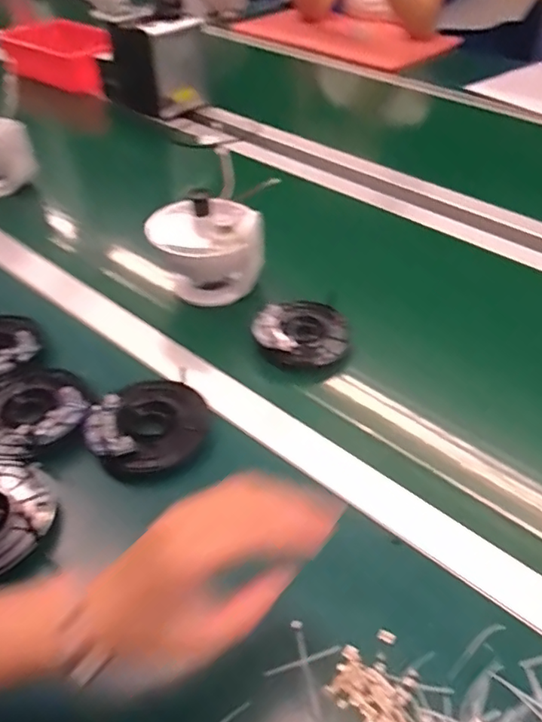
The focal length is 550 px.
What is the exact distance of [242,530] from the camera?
25.2 cm

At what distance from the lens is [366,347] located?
1055 millimetres

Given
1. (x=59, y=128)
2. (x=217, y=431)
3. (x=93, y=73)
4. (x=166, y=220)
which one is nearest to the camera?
(x=217, y=431)

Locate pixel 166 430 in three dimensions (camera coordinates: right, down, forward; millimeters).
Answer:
(-89, 61, 485)

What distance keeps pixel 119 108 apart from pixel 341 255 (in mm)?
613

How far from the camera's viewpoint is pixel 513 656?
34.9 centimetres

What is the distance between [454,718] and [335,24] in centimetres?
192.9

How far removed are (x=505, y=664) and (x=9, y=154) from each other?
847mm

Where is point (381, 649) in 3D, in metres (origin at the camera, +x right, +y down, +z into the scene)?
(0.075, 0.193, 0.355)

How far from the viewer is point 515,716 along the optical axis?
323 millimetres

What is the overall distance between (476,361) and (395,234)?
0.989 ft

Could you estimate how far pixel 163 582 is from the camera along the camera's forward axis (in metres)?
0.254

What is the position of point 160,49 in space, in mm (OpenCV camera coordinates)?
(-192, -551, 1012)

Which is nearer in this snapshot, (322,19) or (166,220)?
(166,220)

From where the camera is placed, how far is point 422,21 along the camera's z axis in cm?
153.4

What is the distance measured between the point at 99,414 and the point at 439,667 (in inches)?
12.88

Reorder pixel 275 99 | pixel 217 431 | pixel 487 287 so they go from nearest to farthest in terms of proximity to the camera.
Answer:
pixel 217 431
pixel 487 287
pixel 275 99

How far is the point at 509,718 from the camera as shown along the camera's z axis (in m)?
0.323

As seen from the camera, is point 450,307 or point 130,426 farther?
point 450,307

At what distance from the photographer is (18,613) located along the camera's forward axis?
28.6 cm

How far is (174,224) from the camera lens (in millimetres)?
622

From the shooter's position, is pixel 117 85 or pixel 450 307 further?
pixel 117 85
